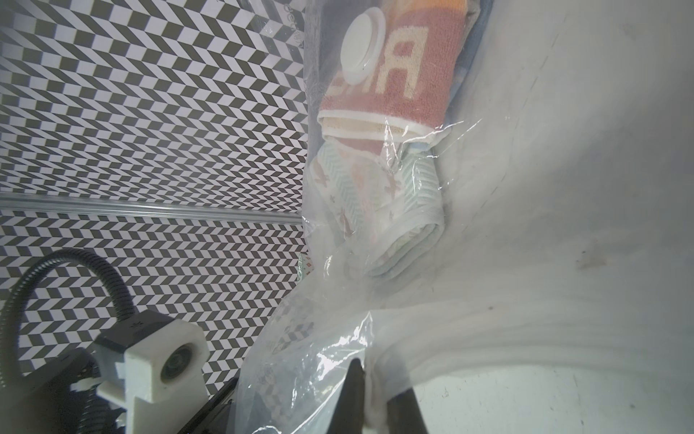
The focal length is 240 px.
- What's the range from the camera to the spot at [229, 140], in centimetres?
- 57.2 cm.
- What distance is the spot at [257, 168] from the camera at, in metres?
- 0.684 m.
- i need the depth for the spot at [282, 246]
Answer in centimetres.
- 88.4 cm.
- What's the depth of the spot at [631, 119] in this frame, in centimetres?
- 9.6 cm.
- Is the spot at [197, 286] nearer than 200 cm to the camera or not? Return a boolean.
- True
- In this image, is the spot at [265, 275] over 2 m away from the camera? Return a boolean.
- False
